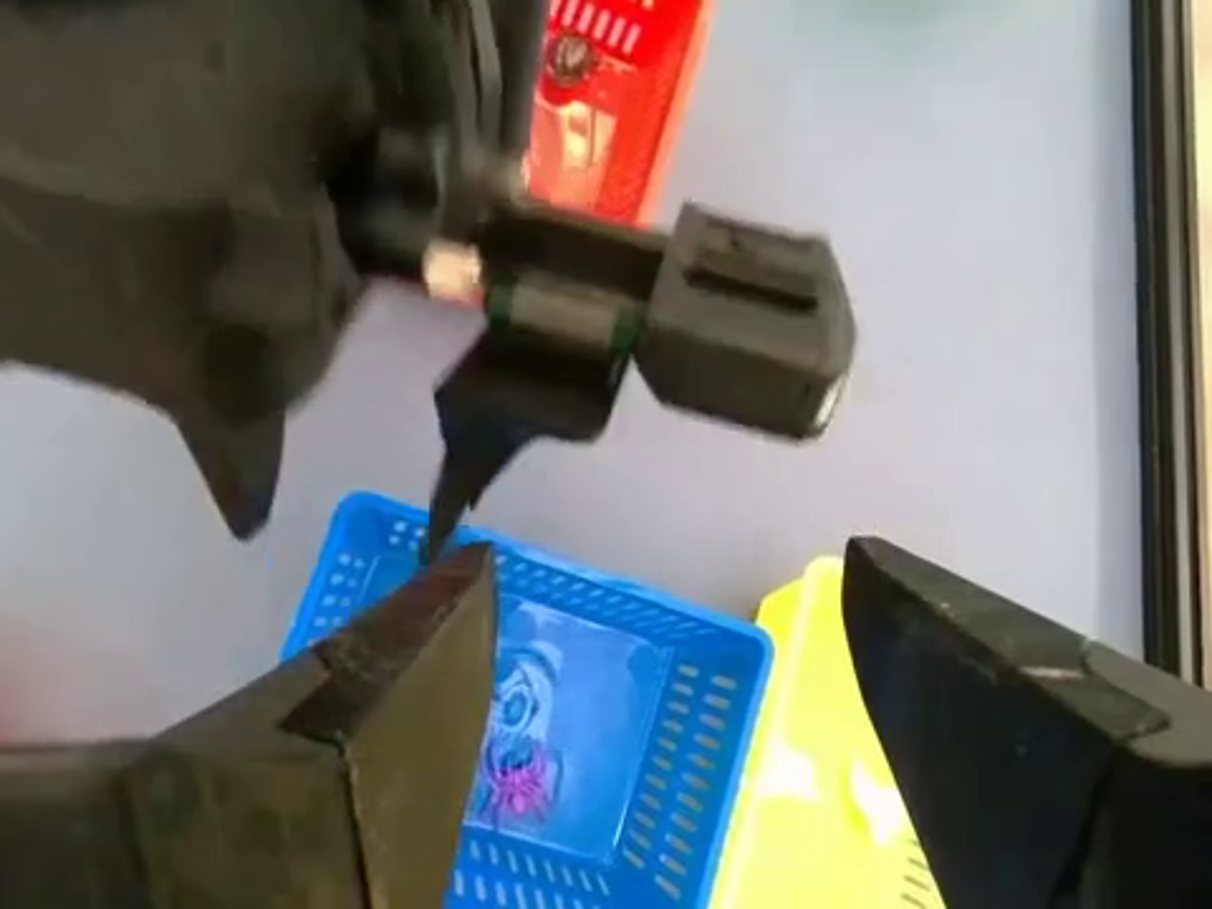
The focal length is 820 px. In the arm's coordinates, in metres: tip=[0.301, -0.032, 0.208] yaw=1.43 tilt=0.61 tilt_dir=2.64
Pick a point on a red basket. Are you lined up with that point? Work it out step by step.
Red basket: at (622, 41)
Where the gripper would land, going straight down: (481, 609)
Offset right in the picture ≈ 0.050 m
Offset up in the picture ≈ 0.236 m
Picture right, in the arm's axes = (cos(yaw), sin(yaw)) = (cos(1.43), sin(1.43)) = (0.140, 0.990)
Picture up, in the arm's axes = (-sin(yaw), cos(yaw)) = (-0.990, 0.140)
Move = offset right × picture right + offset up × picture up = 0.050 × (0.140, 0.990) + 0.236 × (-0.990, 0.140) = (-0.227, 0.083) m
New position = tip + move = (0.301, -0.032) + (-0.227, 0.083) = (0.074, 0.051) m
Distance to move = √((-0.227)² + 0.083²) = 0.242 m
Lined up (within 0.02 m)? 0.242 ≥ 0.02, so no
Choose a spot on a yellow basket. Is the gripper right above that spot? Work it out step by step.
Yellow basket: at (824, 849)
Where the gripper would land, going straight down: (481, 609)
Offset right in the picture ≈ 0.142 m
Offset up in the picture ≈ -0.095 m
Picture right, in the arm's axes = (cos(yaw), sin(yaw)) = (cos(1.43), sin(1.43)) = (0.140, 0.990)
Picture up, in the arm's axes = (-sin(yaw), cos(yaw)) = (-0.990, 0.140)
Move = offset right × picture right + offset up × picture up = 0.142 × (0.140, 0.990) + (-0.095) × (-0.990, 0.140) = (0.114, 0.127) m
New position = tip + move = (0.301, -0.032) + (0.114, 0.127) = (0.415, 0.095) m
Distance to move = √(0.114² + 0.127²) = 0.171 m
Lined up (within 0.02 m)? 0.171 ≥ 0.02, so no
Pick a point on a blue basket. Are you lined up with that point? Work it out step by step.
Blue basket: at (632, 670)
Where the gripper would land, going straight down: (481, 609)
Offset right in the picture ≈ 0.060 m
Offset up in the picture ≈ -0.024 m
Picture right, in the arm's axes = (cos(yaw), sin(yaw)) = (cos(1.43), sin(1.43)) = (0.140, 0.990)
Picture up, in the arm's axes = (-sin(yaw), cos(yaw)) = (-0.990, 0.140)
Move = offset right × picture right + offset up × picture up = 0.060 × (0.140, 0.990) + (-0.024) × (-0.990, 0.140) = (0.032, 0.056) m
New position = tip + move = (0.301, -0.032) + (0.032, 0.056) = (0.333, 0.024) m
Distance to move = √(0.032² + 0.056²) = 0.064 m
Lined up (within 0.02 m)? 0.064 ≥ 0.02, so no
